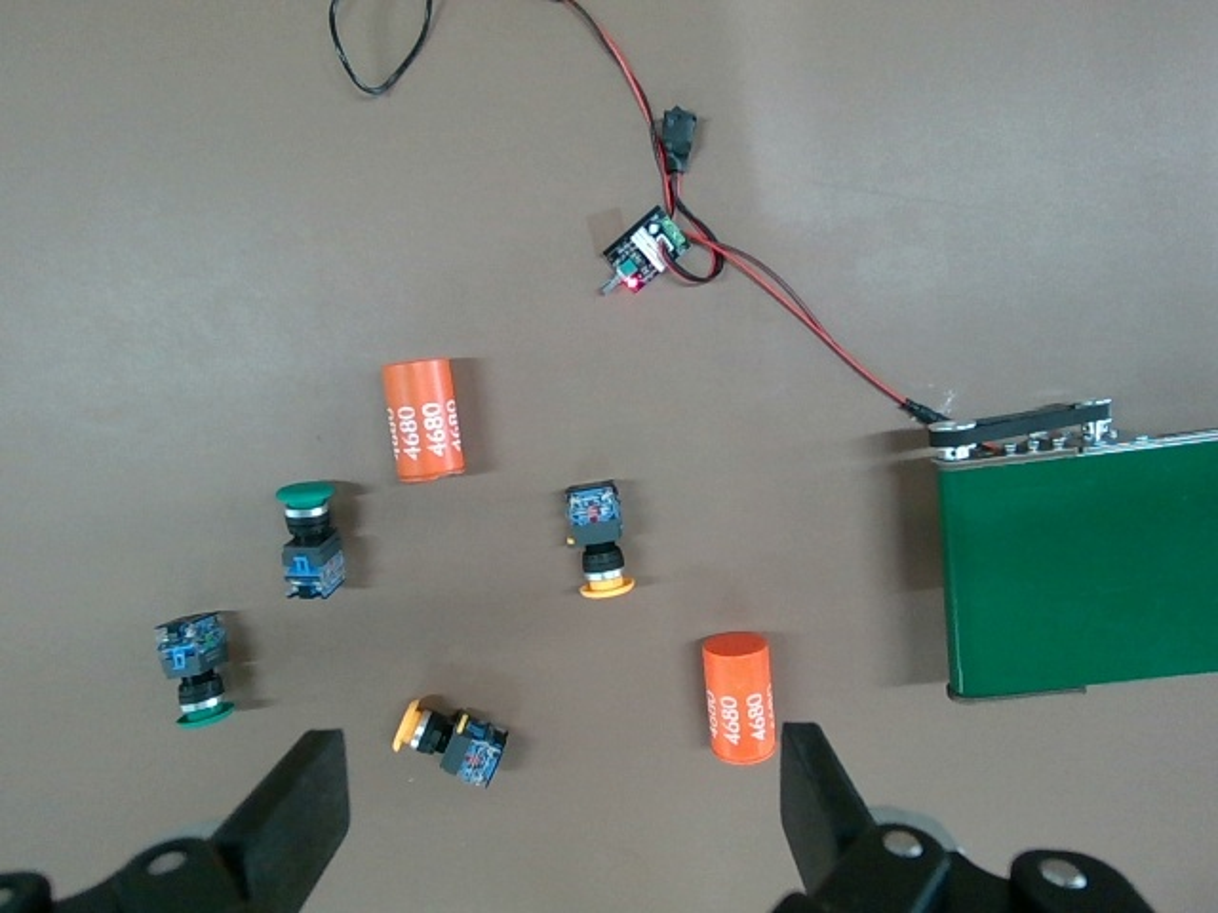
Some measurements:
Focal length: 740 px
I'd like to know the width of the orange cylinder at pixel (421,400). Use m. I'd say 0.046 meters.
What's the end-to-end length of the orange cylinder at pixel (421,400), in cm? About 7.8 centimeters.
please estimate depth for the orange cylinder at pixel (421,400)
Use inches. I'd say 19.1 inches.
